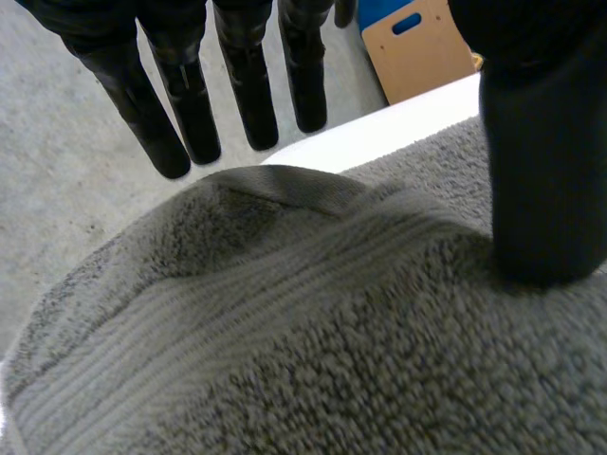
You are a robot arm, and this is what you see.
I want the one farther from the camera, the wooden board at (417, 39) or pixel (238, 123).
The wooden board at (417, 39) is more distant.
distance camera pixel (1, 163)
488 mm or so.
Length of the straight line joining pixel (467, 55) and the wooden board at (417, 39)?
I'd say 146 mm.
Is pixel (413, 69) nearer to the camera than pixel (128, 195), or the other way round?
Looks like pixel (128, 195).
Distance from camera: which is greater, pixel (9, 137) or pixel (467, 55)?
Pixel (467, 55) is the farther one.
